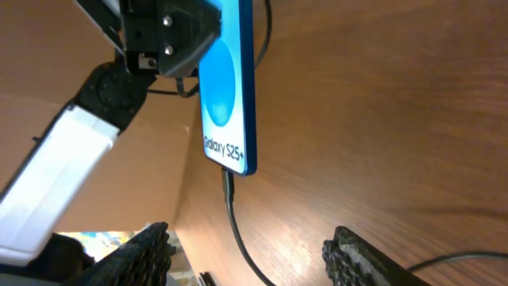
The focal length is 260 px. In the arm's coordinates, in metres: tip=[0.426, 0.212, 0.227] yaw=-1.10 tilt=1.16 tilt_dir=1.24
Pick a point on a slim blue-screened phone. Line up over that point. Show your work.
Slim blue-screened phone: pixel (226, 64)
Where the gripper would land: (487, 228)
Error right in the picture ≈ -0.036 m
Error up in the picture ≈ 0.095 m
Picture right, in the arm's axes = (cos(yaw), sin(yaw)) = (cos(-1.10), sin(-1.10)) = (0.454, -0.891)
Picture up, in the arm's axes = (-sin(yaw), cos(yaw)) = (0.891, 0.454)
Move = error right × picture right + error up × picture up = -0.036 × (0.454, -0.891) + 0.095 × (0.891, 0.454) = (0.068, 0.075) m
New position = tip + move = (0.426, 0.212) + (0.068, 0.075) = (0.494, 0.287) m
Distance to move = √(0.068² + 0.075²) = 0.101 m
Lined up to begin with (within 0.02 m)? 0.101 ≥ 0.02, so no
